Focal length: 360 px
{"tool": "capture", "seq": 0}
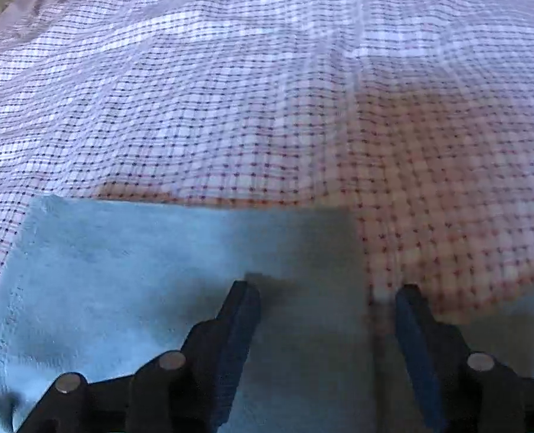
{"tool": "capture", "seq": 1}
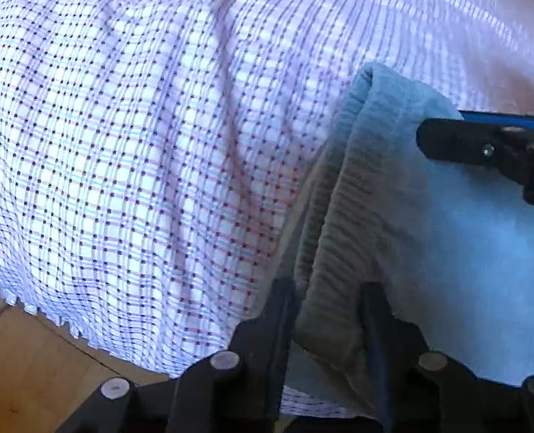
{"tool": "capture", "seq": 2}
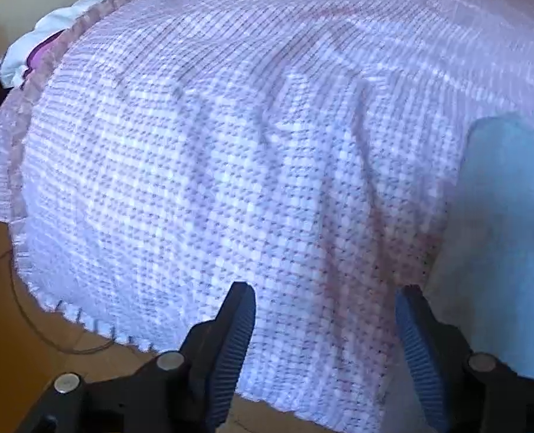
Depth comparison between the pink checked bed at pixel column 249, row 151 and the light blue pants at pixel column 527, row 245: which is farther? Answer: The pink checked bed.
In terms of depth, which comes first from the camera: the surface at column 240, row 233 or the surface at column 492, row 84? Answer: The surface at column 240, row 233.
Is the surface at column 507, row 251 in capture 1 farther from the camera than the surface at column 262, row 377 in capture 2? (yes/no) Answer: No.
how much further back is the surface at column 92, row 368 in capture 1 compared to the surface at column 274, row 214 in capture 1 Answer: 330 mm.
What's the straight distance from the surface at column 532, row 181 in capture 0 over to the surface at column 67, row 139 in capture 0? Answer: 243 mm.
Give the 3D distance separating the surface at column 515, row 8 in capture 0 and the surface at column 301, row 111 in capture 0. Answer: 196 mm.
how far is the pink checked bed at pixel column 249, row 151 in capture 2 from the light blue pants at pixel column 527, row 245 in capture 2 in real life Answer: 171 mm.
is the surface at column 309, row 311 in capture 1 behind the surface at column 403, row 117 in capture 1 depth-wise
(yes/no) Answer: No.
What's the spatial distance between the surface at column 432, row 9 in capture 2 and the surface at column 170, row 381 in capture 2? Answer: 496 mm.
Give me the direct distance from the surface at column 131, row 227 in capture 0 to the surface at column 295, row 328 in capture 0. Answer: 74 mm.
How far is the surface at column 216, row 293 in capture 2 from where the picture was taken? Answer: 214 mm.
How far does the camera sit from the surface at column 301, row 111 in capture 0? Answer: 163 mm.
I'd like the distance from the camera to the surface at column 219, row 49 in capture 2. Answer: 266 mm.
